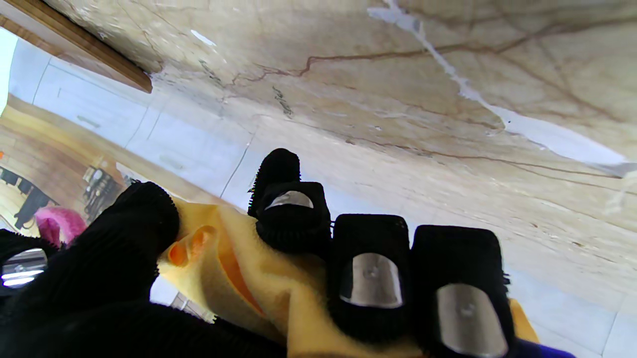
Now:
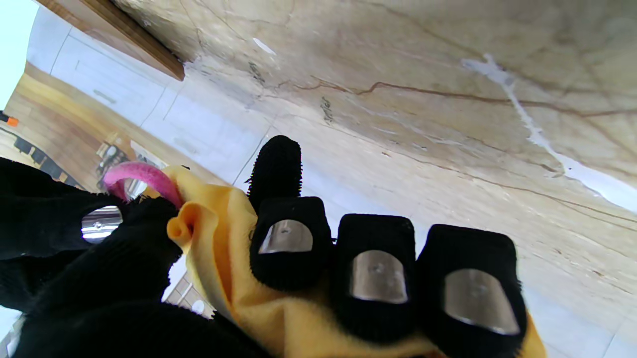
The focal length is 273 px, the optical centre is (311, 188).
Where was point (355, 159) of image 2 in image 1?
[328, 155]
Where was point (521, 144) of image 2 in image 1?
[456, 102]
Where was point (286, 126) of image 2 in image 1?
[258, 129]
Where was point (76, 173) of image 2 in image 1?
[64, 200]
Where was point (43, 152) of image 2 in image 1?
[30, 182]
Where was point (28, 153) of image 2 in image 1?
[14, 184]
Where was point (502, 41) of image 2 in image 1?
out of view
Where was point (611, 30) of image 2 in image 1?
out of view
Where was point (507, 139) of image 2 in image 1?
[442, 99]
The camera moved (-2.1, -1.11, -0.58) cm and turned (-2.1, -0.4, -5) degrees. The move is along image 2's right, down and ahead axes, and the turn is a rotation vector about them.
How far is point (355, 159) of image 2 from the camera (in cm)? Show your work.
In image 1: (328, 155)
Lens distortion: small
Without the rotation = (328, 155) rotated by (2.1, 0.4, 5) degrees = (333, 146)
Parallax in x = 333 − 355 = -22 px
Pixels from centre = 333 − 311 = 22 px
Depth = (focal length × move right − pixels from centre × move ahead) ÷ parallax = (273 × (-2.1) − 22 × (-0.58)) ÷ (-22) = (-573.3 − (-12.76)) ÷ (-22) = -560.54 ÷ (-22) = 25.5 cm
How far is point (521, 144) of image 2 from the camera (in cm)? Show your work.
In image 1: (456, 102)
Lens distortion: small
Without the rotation = (456, 102) rotated by (2.1, 0.4, 5) degrees = (468, 104)
Parallax in x = 468 − 521 = -53 px
Pixels from centre = 468 − 311 = 157 px
Depth = (focal length × move right − pixels from centre × move ahead) ÷ parallax = (273 × (-2.1) − 157 × (-0.58)) ÷ (-53) = (-573.3 − (-91.06)) ÷ (-53) = -482.24 ÷ (-53) = 9.1 cm
